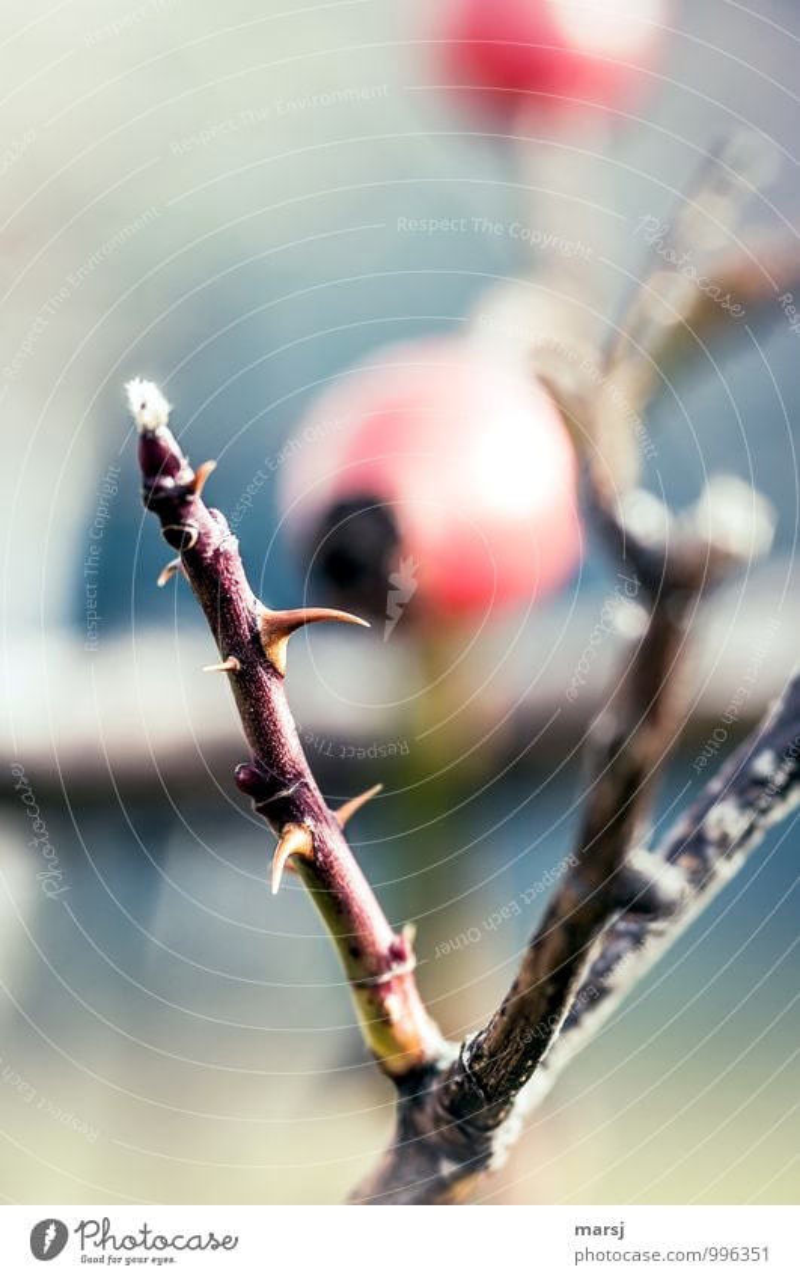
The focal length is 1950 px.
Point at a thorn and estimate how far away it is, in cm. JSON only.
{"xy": [290, 624], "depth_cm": 8.7}
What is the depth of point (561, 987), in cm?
9.1
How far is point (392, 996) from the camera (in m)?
0.096
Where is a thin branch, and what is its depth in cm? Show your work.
Location: (279, 743)
Edge pixels: (134, 381), (412, 1062)
Size in pixels = √((412 − 134)² + (1062 − 381)²) = 736 px
True size ≈ 3.3 cm
Distance from the camera = focal length × true size / size in pixels = 1950 × 3.3 / 736 = 8.7 cm
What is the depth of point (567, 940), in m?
0.089
